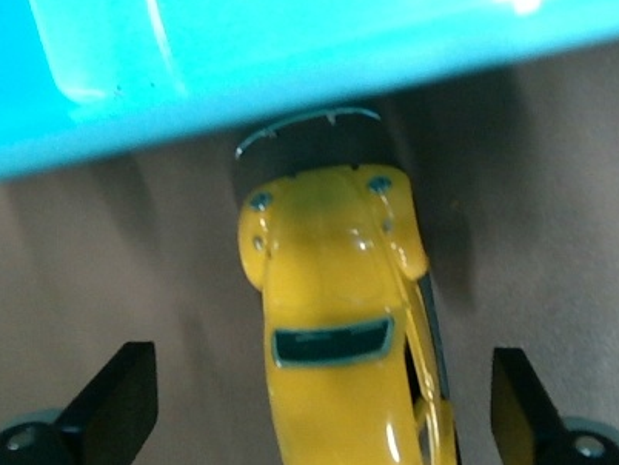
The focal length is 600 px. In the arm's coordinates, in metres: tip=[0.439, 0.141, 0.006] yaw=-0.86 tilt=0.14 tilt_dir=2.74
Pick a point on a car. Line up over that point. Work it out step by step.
Car: at (344, 365)
Where the gripper would land: (324, 383)
Gap right in the image ≈ 0.009 m
Gap up in the image ≈ 0.015 m
Image right, in the arm's axes = (cos(yaw), sin(yaw)) = (cos(-0.86), sin(-0.86)) = (0.652, -0.758)
Image up, in the arm's axes = (-sin(yaw), cos(yaw)) = (0.758, 0.652)
Move = gap right * image right + gap up * image up = 0.009 * (0.652, -0.758) + 0.015 * (0.758, 0.652) = (0.017, 0.003) m
New position = tip + move = (0.439, 0.141) + (0.017, 0.003) = (0.456, 0.144) m
Distance to move = sqrt(0.017^2 + 0.003^2) = 0.017 m
Lined up to begin with (within 0.02 m)? 0.017 < 0.02, so yes
